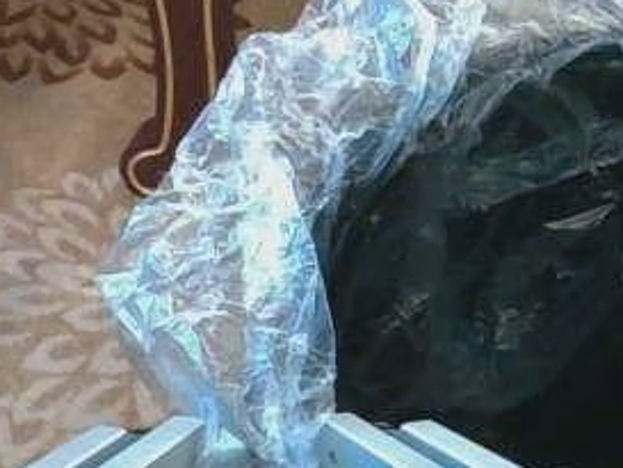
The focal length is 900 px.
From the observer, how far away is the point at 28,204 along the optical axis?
863 mm

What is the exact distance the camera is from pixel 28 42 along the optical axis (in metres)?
1.10

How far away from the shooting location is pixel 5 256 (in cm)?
79.9

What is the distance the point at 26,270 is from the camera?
79.2 cm

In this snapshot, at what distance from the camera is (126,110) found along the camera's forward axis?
40.43 inches

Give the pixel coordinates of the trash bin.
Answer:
(603, 259)

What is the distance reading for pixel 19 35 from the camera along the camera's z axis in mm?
1108

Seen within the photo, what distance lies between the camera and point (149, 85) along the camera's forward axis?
42.48 inches
